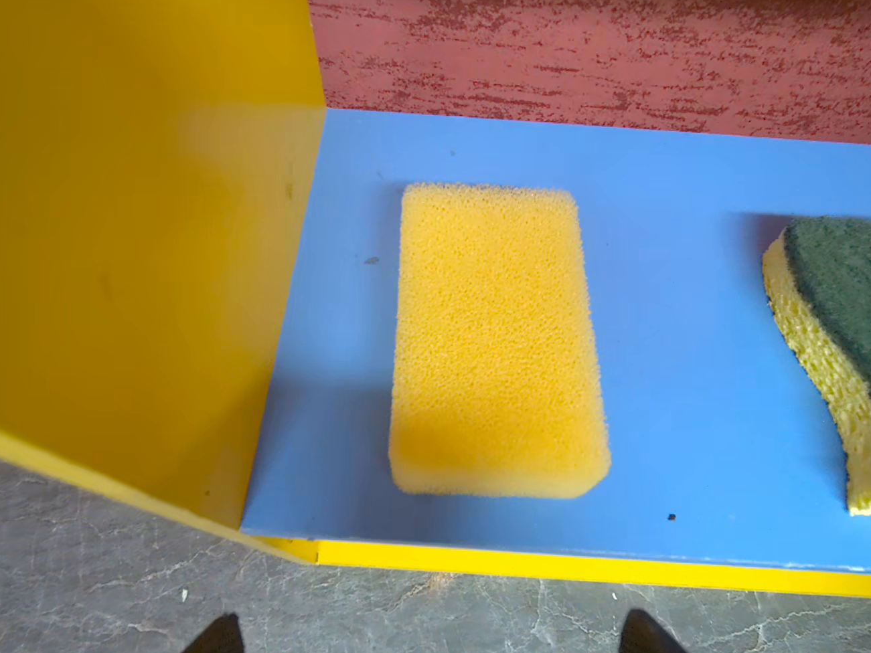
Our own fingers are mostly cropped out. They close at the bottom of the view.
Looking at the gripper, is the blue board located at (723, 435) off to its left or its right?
Right.
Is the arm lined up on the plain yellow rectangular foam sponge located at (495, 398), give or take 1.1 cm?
No.
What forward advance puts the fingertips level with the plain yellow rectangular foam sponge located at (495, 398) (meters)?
0.065 m.
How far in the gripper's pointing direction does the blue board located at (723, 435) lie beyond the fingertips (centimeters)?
8.2 cm.
